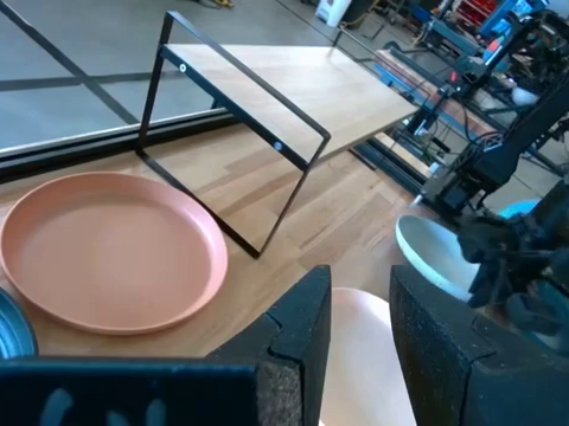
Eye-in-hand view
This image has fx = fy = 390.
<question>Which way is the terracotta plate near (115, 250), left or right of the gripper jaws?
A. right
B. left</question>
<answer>B</answer>
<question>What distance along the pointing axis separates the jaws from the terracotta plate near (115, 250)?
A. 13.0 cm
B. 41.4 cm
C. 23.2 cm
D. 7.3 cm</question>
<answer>C</answer>
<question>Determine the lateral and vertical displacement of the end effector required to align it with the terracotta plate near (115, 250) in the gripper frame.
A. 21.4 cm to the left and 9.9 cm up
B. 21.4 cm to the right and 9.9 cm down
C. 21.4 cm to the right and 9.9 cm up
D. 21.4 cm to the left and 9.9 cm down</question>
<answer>D</answer>
